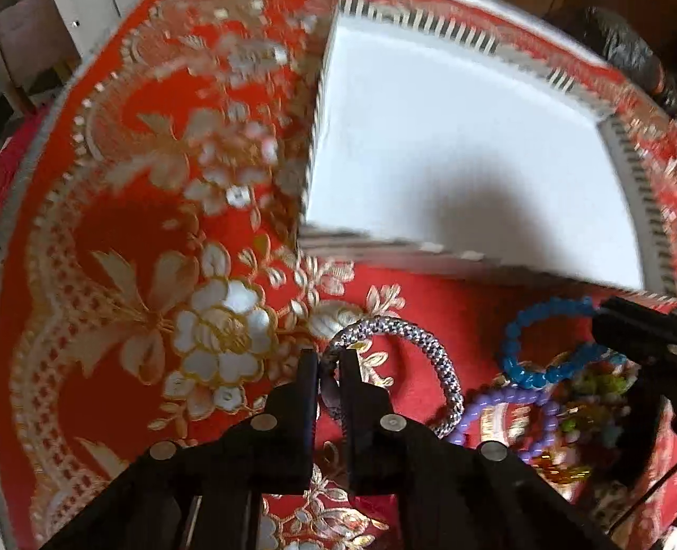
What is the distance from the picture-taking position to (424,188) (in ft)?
0.603

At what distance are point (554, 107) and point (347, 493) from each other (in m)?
0.374

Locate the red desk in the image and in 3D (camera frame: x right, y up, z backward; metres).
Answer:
(117, 249), at (-0.120, 0.014, -0.147)

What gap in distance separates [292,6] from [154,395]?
34.3 cm

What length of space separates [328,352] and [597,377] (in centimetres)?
19.1

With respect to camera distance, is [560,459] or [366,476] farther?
[560,459]

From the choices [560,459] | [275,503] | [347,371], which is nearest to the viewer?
[347,371]

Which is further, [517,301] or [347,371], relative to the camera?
[517,301]

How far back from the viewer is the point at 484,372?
16.0 cm

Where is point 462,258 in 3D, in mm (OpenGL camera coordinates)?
(56, 7, -141)

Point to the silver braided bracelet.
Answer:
(414, 344)

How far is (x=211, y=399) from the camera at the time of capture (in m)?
0.135

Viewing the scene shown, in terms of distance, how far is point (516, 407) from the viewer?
0.156 m

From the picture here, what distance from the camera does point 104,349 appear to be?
0.131 m

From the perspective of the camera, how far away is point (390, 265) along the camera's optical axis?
0.533 feet

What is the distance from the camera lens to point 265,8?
0.233m

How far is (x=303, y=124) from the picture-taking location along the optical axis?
18.9 centimetres

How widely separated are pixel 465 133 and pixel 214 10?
26.5 cm

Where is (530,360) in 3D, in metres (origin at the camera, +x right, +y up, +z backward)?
(0.115, -0.051, -0.166)
